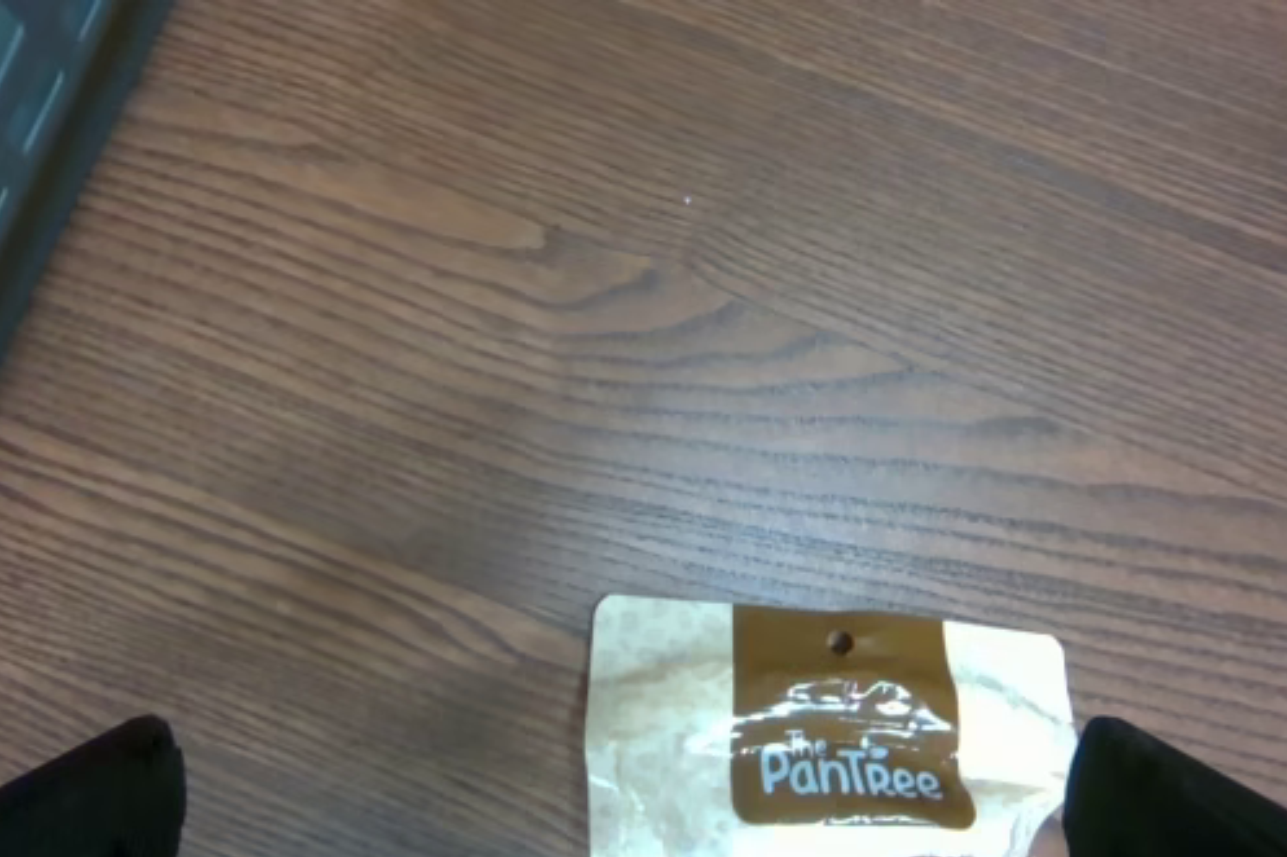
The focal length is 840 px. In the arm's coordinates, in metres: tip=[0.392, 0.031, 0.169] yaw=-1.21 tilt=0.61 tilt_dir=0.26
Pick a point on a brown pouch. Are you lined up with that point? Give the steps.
Brown pouch: at (829, 752)
Spot straight below the gripper: (566, 653)
Error right in the image ≈ 0.076 m
Error up in the image ≈ -0.027 m
Image right, in the arm's axes = (cos(yaw), sin(yaw)) = (cos(-1.21), sin(-1.21)) = (0.353, -0.936)
Image up, in the arm's axes = (-sin(yaw), cos(yaw)) = (0.936, 0.353)
Move = error right × image right + error up × image up = 0.076 × (0.353, -0.936) + (-0.027) × (0.936, 0.353) = (0.002, -0.081) m
New position = tip + move = (0.392, 0.031) + (0.002, -0.081) = (0.394, -0.050) m
Length of the move = √(0.002² + (-0.081)²) = 0.081 m
Lined up (within 0.02 m)? 0.081 ≥ 0.02, so no
